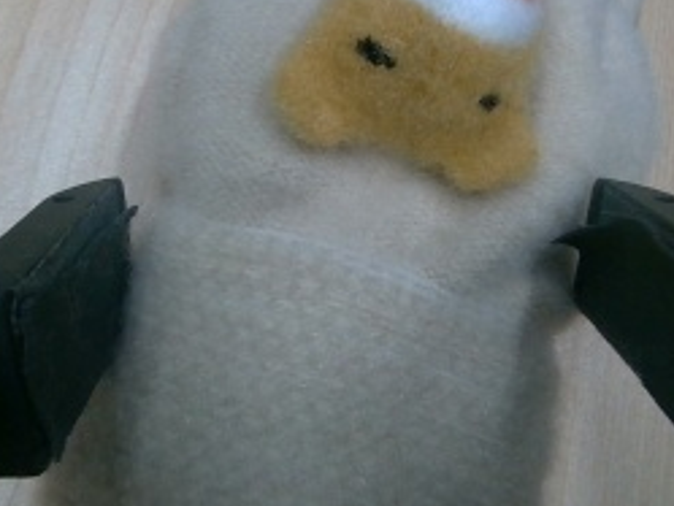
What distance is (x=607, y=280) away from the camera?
89mm

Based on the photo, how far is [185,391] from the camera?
0.241 feet

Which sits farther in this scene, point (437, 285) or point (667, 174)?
point (667, 174)

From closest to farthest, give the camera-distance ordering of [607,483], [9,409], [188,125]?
[9,409] → [188,125] → [607,483]

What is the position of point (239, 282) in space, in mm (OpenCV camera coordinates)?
(-14, 4, 81)

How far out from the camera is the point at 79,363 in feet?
0.242

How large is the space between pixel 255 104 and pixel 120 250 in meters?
0.029

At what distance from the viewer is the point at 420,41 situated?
0.254ft

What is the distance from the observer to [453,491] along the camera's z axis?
8.2 centimetres

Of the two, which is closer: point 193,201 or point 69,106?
point 193,201

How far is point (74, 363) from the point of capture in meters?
0.072

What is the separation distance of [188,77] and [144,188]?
1.55 inches

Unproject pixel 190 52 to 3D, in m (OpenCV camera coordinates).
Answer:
(-0.023, -0.032, 0.092)

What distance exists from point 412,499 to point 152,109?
95mm

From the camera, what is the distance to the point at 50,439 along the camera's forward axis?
68mm

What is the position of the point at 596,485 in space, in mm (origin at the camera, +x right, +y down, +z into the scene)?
(52, 47, 122)

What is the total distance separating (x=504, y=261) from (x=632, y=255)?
0.017m

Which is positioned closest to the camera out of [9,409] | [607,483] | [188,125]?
[9,409]

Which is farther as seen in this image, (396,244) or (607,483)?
(607,483)

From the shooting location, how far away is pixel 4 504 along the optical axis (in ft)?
0.346

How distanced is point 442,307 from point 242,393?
0.030 meters

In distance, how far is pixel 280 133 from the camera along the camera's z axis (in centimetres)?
8.4

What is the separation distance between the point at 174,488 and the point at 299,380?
20 millimetres
